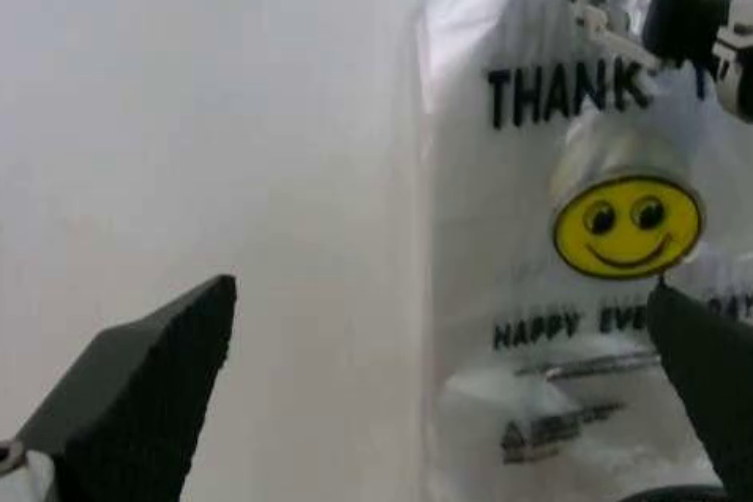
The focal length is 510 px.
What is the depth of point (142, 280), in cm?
37.0
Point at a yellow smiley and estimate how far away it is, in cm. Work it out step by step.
Location: (627, 228)
Edges: (555, 246), (701, 210)
Size in the image = √((701 − 555)² + (246 − 210)²) = 150 px
Physical size ≈ 11.2 cm
Depth = focal length × physical size / size in the image = 510 × 11.2 / 150 = 38.1 cm
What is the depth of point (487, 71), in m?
0.341
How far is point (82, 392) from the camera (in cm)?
8.2
